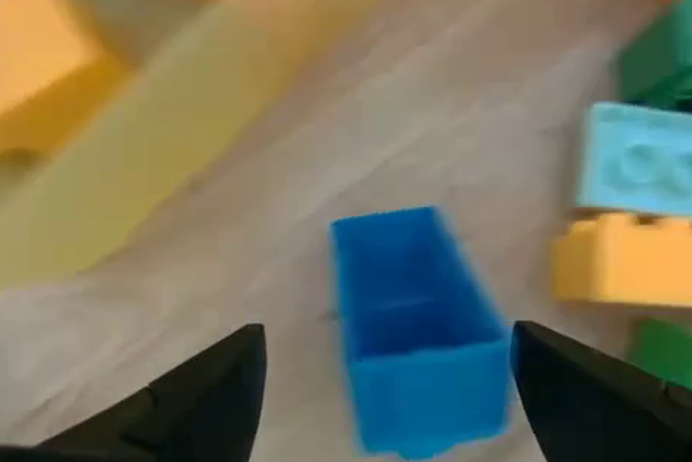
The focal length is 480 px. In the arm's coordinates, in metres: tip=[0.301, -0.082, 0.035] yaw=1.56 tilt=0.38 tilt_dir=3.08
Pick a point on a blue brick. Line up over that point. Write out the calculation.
Blue brick: pixel (415, 327)
Spot straight below the gripper: (374, 322)
Error right in the image ~ 0.012 m
Error up in the image ~ -0.001 m
Image right, in the arm's axes = (cos(yaw), sin(yaw)) = (cos(1.56), sin(1.56)) = (0.011, 1.000)
Image up, in the arm's axes = (-sin(yaw), cos(yaw)) = (-1.000, 0.011)
Move = error right * image right + error up * image up = 0.012 * (0.011, 1.000) + (-0.001) * (-1.000, 0.011) = (0.001, 0.012) m
New position = tip + move = (0.301, -0.082) + (0.001, 0.012) = (0.302, -0.070) m
Distance to move = sqrt(0.001**2 + 0.012**2) = 0.012 m
Lined up before moving (within 0.02 m)? 0.012 < 0.02, so yes
